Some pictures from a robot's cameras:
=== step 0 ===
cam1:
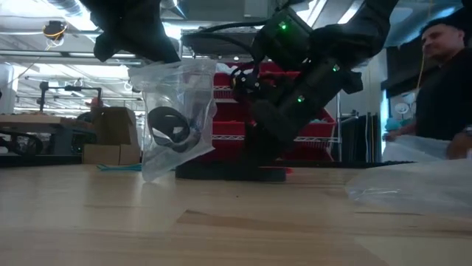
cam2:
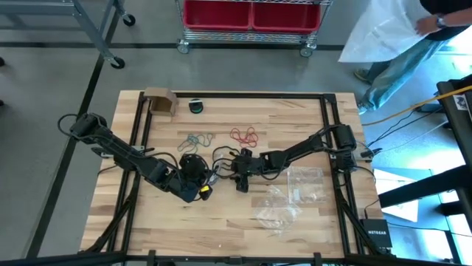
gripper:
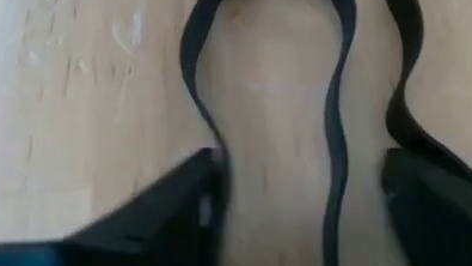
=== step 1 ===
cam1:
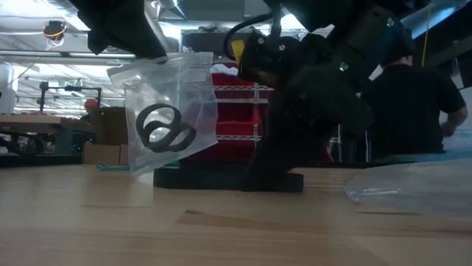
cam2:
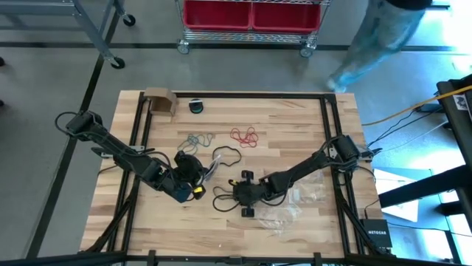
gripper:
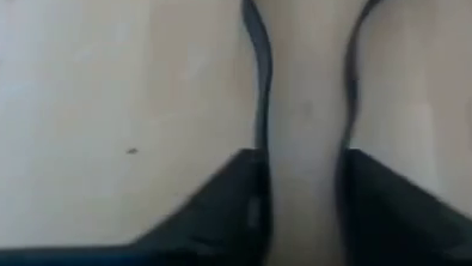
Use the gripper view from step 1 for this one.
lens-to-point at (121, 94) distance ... 4.1 in
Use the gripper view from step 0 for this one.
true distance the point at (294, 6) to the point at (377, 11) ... 1.0 in
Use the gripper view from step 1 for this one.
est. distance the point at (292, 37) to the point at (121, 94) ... 1.9 in
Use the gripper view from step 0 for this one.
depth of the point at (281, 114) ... 4.2 in
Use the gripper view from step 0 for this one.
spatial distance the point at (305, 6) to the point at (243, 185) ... 2.3 in
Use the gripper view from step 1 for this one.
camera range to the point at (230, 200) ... 2.9 in
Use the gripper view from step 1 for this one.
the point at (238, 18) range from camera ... 4.3 in
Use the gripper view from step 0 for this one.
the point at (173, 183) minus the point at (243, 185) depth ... -0.8 in
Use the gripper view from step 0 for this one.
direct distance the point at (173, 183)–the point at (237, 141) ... 1.1 in
